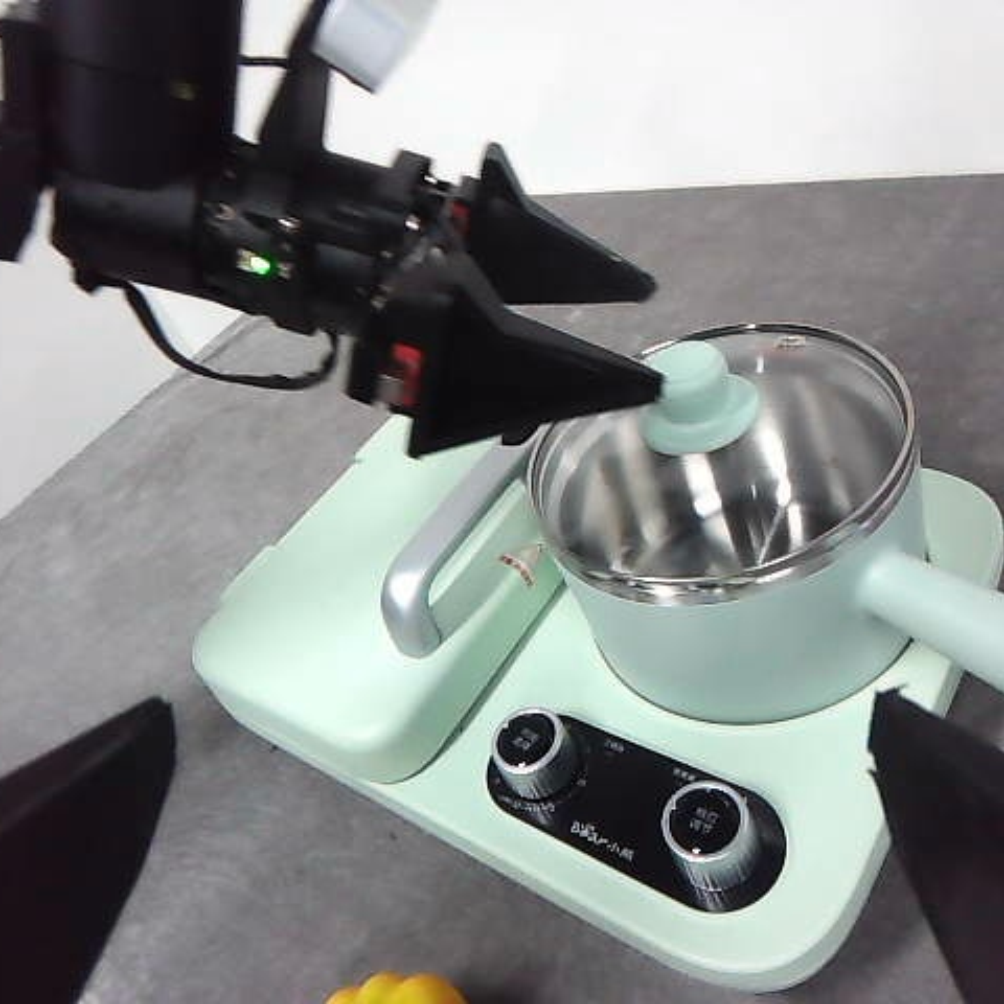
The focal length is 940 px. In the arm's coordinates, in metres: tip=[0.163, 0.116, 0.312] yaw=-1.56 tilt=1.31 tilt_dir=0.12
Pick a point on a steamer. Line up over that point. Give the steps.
Steamer: at (756, 630)
Going straight down, the gripper lands: below the image
Offset right in the image ~ 0.024 m
Offset up in the image ~ 0.168 m
Image right, in the arm's axes = (cos(yaw), sin(yaw)) = (cos(-1.56), sin(-1.56)) = (0.011, -1.000)
Image up, in the arm's axes = (-sin(yaw), cos(yaw)) = (1.000, 0.011)
Move = offset right * image right + offset up * image up = 0.024 * (0.011, -1.000) + 0.168 * (1.000, 0.011) = (0.168, -0.022) m
Goal = tip + move = (0.163, 0.116) + (0.168, -0.022) = (0.331, 0.094) m
Length of the move = sqrt(0.168**2 + (-0.022)**2) = 0.169 m
Lined up to begin with (within 0.02 m)? 0.169 >= 0.02, so no
